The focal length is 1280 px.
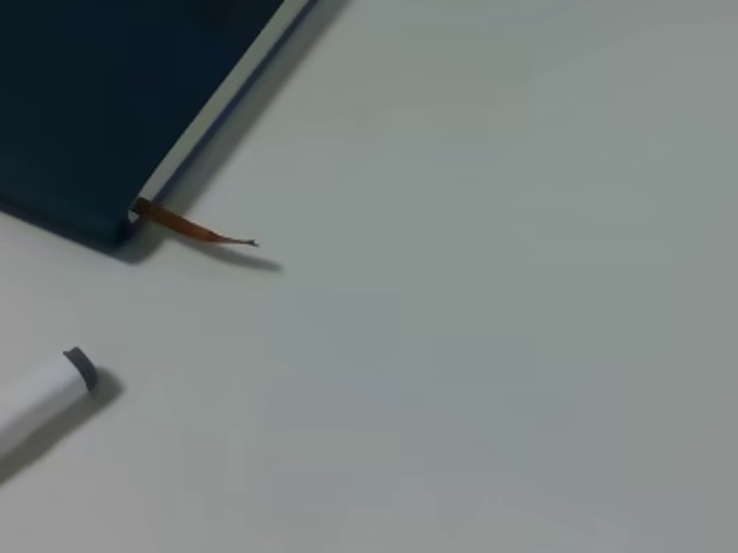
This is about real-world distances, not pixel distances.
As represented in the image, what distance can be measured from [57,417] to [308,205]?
0.115 m

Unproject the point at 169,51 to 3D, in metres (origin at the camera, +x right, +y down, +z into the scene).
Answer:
(-0.075, -0.085, 0.482)

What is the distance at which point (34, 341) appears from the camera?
429mm

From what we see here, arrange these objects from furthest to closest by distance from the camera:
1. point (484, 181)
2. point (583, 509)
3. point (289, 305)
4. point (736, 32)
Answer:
1. point (736, 32)
2. point (484, 181)
3. point (289, 305)
4. point (583, 509)

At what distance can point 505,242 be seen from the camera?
0.454m

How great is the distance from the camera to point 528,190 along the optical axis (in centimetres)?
46.8

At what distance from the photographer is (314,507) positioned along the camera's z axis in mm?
394

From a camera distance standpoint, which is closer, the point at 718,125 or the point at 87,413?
the point at 87,413

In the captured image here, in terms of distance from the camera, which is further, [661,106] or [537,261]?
[661,106]

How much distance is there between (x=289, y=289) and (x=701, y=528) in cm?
15.5

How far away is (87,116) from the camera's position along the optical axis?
46.4cm

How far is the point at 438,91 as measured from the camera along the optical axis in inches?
19.56

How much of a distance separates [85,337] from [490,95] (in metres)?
0.180

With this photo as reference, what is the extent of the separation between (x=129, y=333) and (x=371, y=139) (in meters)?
0.118

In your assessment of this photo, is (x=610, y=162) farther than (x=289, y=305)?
Yes

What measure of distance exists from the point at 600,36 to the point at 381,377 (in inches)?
7.28

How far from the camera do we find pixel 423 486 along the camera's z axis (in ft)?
1.306

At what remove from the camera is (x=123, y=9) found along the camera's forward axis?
0.494 meters

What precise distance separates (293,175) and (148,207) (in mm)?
56

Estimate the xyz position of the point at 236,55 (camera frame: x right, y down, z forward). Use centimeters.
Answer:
(-5.0, -8.3, 48.1)

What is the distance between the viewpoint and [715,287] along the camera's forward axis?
442 millimetres

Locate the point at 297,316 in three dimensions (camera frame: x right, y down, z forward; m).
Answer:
(-0.024, 0.013, 0.435)

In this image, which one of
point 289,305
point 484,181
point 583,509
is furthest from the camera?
point 484,181
